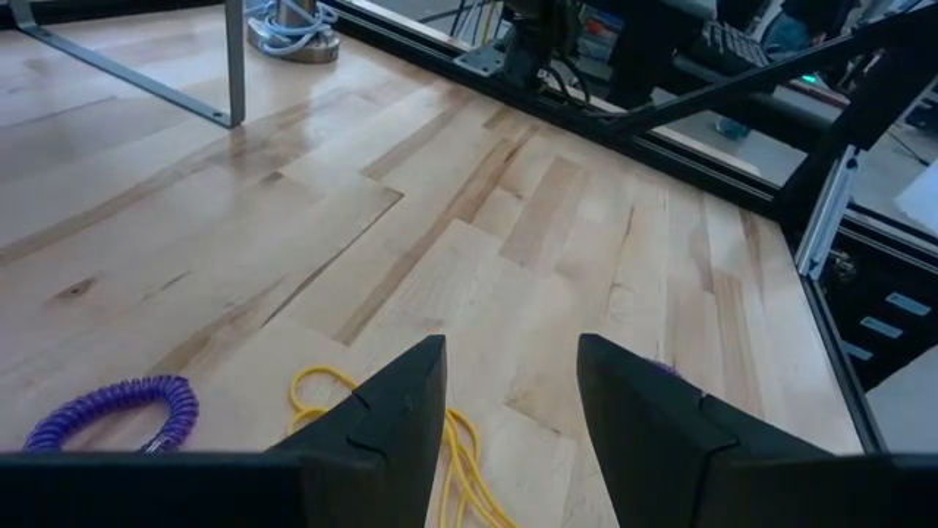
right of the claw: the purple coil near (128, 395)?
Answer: no
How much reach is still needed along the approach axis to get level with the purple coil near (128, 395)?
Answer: ~6.9 cm
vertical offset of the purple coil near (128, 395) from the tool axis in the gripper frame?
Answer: down by 6.1 cm
